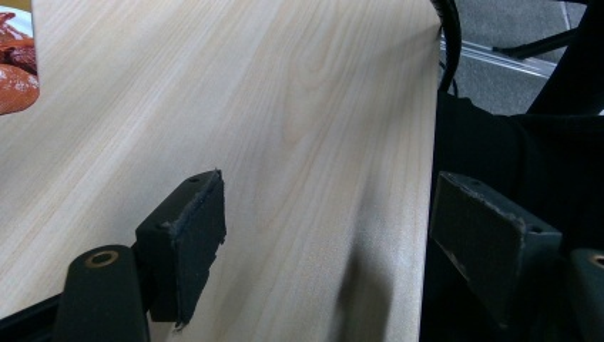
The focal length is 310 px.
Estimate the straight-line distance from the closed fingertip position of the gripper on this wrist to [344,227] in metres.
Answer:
0.03

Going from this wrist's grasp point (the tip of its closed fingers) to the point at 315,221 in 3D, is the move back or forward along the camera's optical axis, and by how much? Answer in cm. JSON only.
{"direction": "forward", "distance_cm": 1.8}

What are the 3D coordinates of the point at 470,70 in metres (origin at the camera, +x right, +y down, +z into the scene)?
(0.617, -0.368, 1.124)

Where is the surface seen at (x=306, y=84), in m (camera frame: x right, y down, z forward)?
(0.003, -0.047, 0.168)

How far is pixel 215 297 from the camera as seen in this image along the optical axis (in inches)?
4.48

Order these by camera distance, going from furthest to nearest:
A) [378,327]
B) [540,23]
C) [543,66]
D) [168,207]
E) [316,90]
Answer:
[540,23]
[543,66]
[316,90]
[378,327]
[168,207]

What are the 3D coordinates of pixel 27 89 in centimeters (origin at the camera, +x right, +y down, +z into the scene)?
(-13.3, -4.0, 14.9)

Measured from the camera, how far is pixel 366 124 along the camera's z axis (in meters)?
0.16

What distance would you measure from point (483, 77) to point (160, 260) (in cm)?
130.2

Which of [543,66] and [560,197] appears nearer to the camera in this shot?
[560,197]

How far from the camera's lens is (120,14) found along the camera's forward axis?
181 mm

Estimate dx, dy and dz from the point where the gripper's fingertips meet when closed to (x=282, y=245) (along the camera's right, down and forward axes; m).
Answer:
(-0.017, 0.023, 0.012)

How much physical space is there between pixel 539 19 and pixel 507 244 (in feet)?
5.65

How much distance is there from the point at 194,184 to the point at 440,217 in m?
0.07

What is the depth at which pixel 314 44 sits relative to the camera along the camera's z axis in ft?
0.60

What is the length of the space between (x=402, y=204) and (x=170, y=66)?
0.455 ft

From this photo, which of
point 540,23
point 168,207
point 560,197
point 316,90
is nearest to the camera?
point 168,207

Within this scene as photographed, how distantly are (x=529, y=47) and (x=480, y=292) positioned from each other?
1421mm

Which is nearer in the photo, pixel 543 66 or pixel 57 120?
pixel 57 120

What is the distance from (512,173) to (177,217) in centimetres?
27.7

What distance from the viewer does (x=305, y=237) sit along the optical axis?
12.8 centimetres

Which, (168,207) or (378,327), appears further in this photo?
(378,327)

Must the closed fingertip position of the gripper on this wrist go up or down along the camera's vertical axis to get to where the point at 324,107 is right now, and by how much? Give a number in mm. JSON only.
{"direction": "up", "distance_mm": 41}

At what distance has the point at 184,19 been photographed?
18.5cm

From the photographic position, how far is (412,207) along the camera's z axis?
139 mm

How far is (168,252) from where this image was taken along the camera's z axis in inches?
2.63

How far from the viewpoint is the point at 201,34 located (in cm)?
17.9
